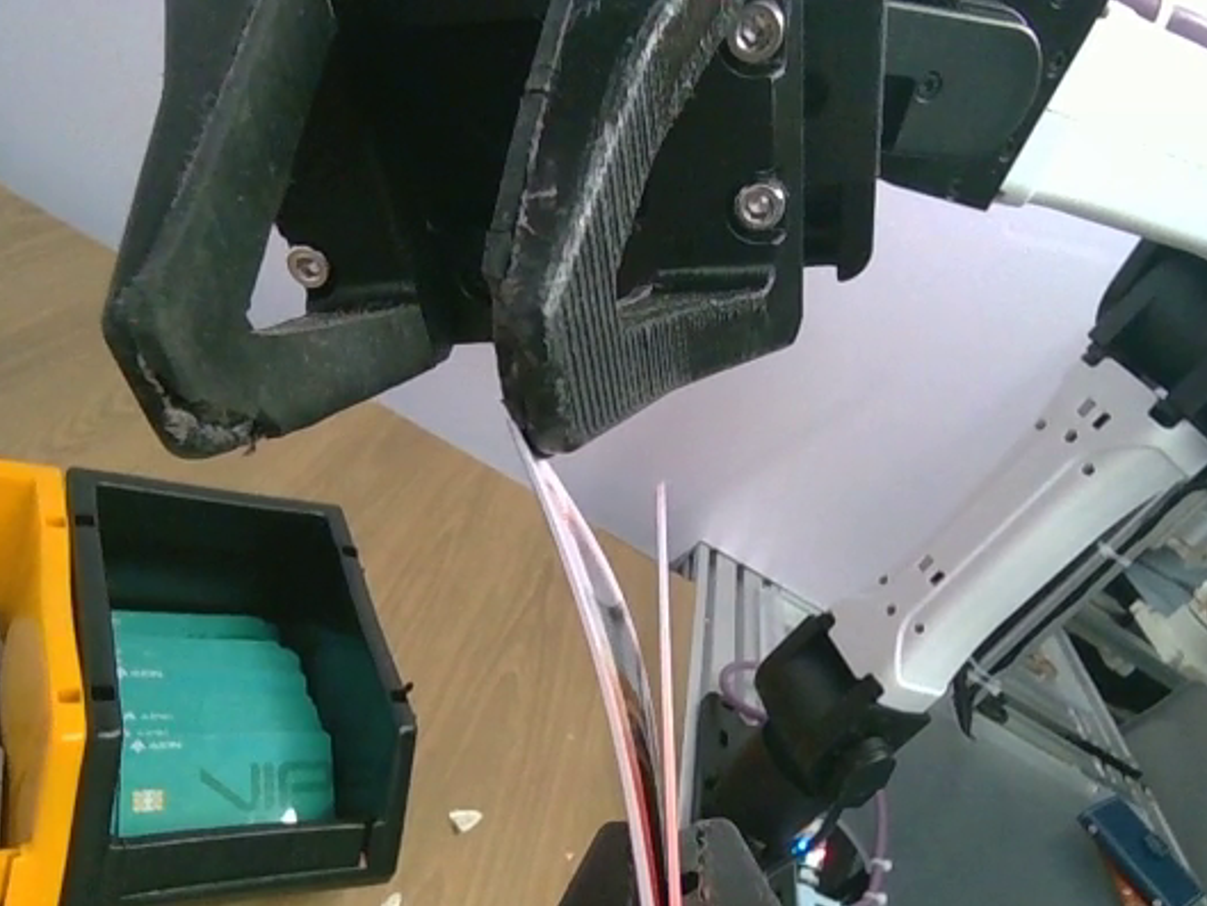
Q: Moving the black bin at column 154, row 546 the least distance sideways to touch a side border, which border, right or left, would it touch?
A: left
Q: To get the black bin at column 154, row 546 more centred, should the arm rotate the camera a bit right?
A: no
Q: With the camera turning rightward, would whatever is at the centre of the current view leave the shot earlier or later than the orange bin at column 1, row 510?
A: later
